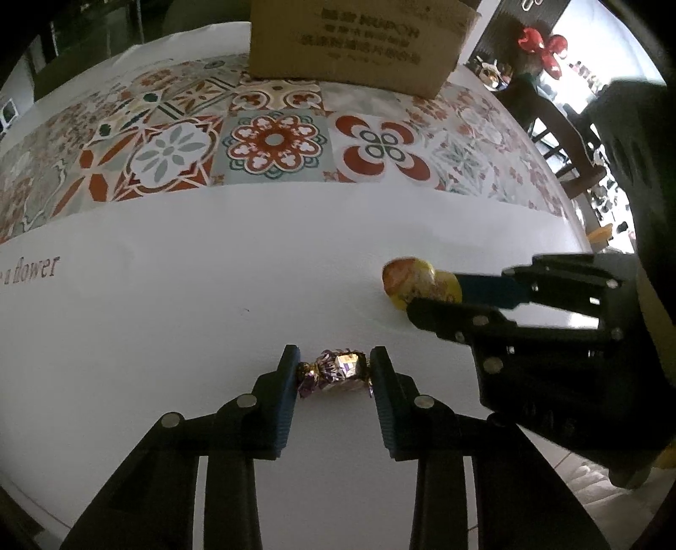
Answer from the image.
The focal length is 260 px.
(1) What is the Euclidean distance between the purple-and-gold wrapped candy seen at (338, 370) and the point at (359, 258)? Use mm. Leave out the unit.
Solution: 71
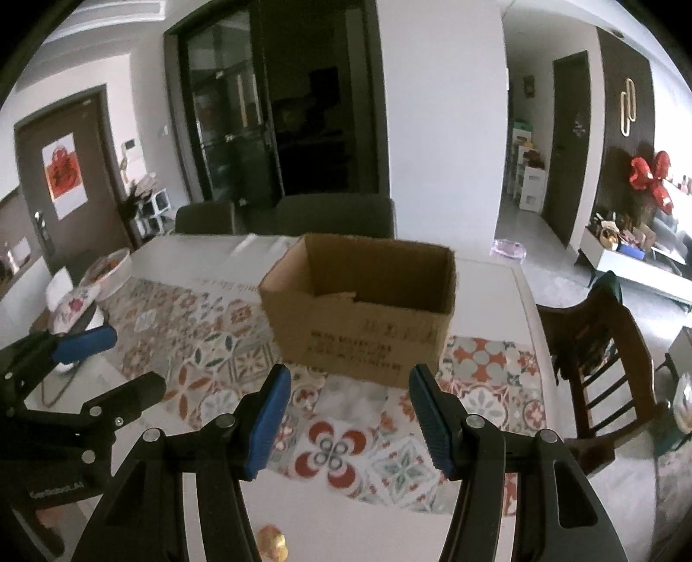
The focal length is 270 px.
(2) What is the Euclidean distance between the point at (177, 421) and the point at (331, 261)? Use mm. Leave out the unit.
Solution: 363
